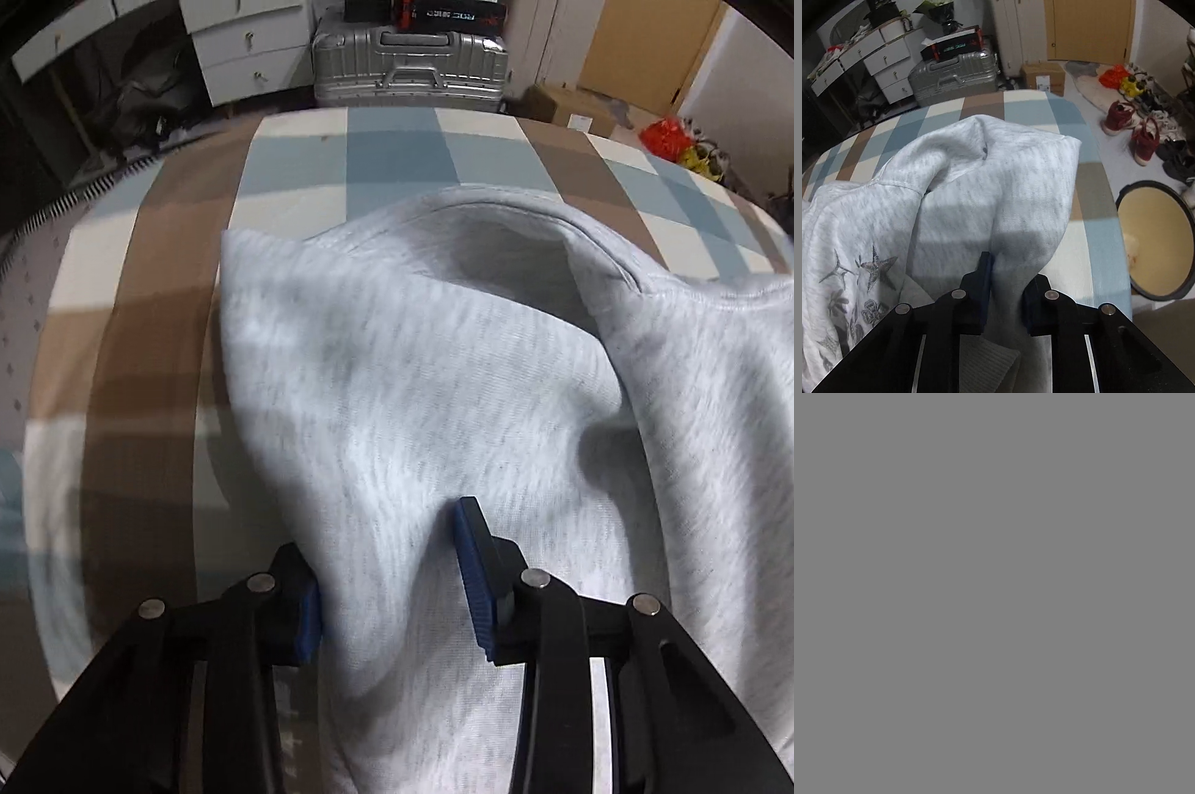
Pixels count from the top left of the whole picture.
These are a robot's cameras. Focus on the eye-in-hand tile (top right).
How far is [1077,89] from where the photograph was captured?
948 millimetres

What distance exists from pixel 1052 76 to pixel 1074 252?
3.289 ft

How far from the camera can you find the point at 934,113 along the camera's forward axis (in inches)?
10.34

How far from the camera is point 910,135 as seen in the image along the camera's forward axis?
0.24 meters

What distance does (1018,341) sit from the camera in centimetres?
8.2

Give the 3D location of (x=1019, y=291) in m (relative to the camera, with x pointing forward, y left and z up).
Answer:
(0.085, -0.010, -0.048)

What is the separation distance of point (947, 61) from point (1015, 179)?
920 mm

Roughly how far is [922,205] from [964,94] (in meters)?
0.95

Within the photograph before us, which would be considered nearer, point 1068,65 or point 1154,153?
point 1154,153

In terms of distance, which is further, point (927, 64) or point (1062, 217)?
point (927, 64)

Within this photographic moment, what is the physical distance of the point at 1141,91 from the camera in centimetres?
75.2

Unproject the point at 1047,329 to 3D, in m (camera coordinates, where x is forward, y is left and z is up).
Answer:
(0.058, -0.019, -0.053)

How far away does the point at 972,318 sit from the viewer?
6.0cm

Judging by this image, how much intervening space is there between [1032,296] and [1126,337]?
46 mm

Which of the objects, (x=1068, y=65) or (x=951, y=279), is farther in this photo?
(x=1068, y=65)

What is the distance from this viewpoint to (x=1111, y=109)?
635 millimetres

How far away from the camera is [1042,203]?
10.0cm
